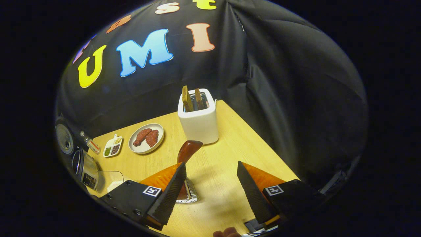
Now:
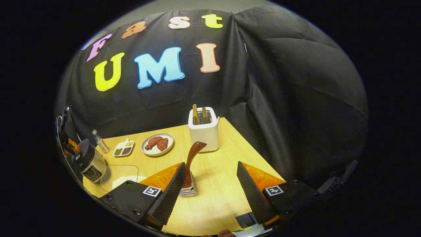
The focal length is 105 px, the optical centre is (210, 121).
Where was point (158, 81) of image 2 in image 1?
[142, 65]
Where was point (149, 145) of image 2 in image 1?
[138, 141]
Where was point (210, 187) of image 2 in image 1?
[212, 191]
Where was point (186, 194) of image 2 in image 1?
[184, 202]
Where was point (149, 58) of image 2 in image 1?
[132, 44]
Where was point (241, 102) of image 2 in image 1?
[241, 82]
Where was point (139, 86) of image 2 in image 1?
[122, 74]
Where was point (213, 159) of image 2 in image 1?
[213, 153]
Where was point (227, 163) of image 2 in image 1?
[230, 157]
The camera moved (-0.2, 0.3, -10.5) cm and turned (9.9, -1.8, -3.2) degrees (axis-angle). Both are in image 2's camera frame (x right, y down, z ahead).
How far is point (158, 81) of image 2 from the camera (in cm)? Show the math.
Match in image 1: (142, 65)
Lens distortion: too large to triangulate
Depth by eye ≈ 63.4 cm
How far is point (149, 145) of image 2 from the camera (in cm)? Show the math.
Match in image 1: (138, 141)
Lens distortion: too large to triangulate
Depth by eye ≈ 50.4 cm
